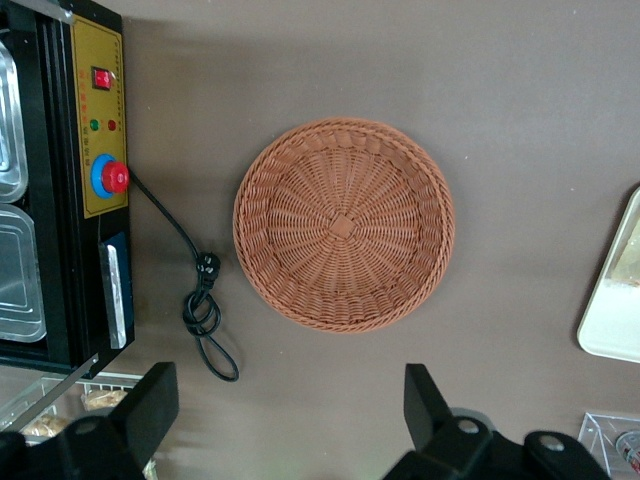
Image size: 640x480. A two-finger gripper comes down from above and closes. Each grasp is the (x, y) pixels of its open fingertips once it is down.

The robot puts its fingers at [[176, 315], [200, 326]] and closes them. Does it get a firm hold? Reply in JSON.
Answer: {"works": false, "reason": "finger_hits_object"}

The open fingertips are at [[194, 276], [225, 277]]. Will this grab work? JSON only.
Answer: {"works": true}

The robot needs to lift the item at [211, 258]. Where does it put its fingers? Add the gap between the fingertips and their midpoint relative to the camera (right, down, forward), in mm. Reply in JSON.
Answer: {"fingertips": [[190, 284], [214, 296]], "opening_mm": 42, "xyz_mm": [-190, 71, 611]}

